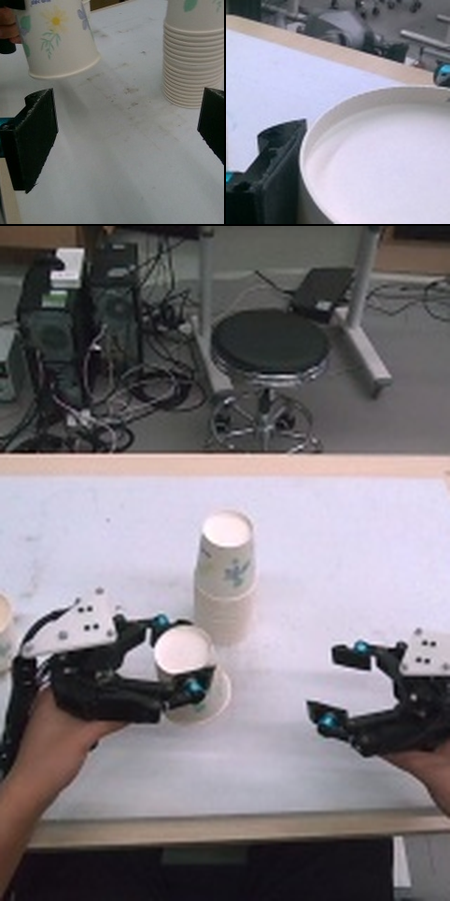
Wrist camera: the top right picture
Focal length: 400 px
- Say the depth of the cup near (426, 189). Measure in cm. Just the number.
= 8.1
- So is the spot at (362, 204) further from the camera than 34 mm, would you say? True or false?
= true
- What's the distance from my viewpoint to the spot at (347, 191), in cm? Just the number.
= 8.1
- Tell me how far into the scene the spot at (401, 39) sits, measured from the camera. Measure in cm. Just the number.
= 274.5
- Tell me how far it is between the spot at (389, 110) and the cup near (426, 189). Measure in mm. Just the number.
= 29
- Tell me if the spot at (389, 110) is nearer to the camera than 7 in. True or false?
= true
